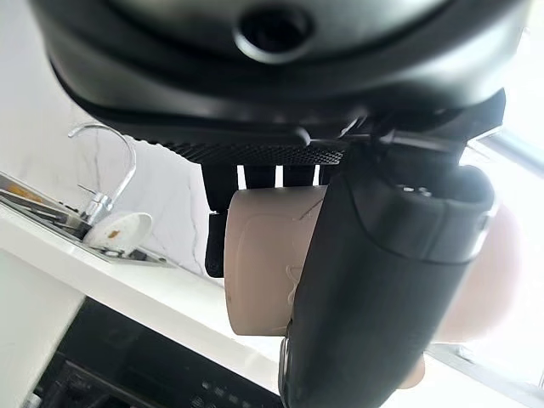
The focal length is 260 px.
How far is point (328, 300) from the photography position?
78 mm

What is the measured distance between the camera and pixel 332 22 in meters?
0.04

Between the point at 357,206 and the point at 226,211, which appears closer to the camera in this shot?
the point at 357,206

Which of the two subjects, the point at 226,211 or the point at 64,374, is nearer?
the point at 226,211

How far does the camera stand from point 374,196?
6.1cm

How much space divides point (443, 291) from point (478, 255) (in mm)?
43

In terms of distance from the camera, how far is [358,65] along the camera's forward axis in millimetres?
47

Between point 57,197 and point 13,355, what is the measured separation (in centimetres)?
72.3

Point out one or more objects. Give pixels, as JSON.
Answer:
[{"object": "cup", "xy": [263, 256]}]

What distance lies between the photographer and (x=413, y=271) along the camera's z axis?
0.212 ft

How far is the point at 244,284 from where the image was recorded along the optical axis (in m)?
0.10

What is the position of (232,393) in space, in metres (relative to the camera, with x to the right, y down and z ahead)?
(-0.085, 0.292, 0.419)

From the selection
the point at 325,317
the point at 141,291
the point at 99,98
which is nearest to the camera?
the point at 99,98

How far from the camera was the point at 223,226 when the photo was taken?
5.12 inches

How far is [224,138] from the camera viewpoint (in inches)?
2.51

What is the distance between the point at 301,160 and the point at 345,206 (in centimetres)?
3.6

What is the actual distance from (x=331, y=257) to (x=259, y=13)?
5.9 cm

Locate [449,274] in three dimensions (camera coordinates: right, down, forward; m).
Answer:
(0.040, 0.015, 0.063)
